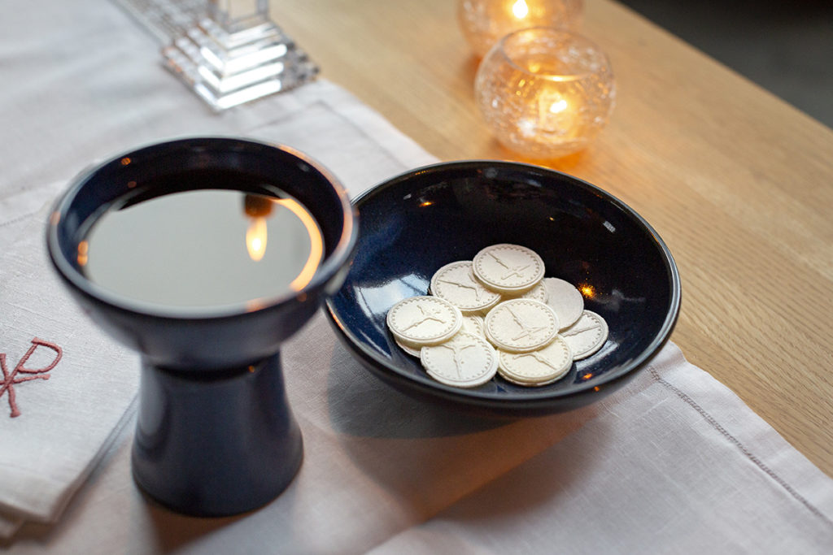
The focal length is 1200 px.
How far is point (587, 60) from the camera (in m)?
0.638
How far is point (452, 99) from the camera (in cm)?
68.6
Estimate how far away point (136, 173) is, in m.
0.417
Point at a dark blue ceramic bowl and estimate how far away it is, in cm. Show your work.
Pixel: (529, 220)
Edges: (354, 257), (679, 292)
Apparent size = √((679 - 354)² + (292 - 257)²) = 327 px
True size ≈ 14.0 cm
Depth = focal length × true size / apparent size = 1200 × 14.0 / 327 = 51.4 cm
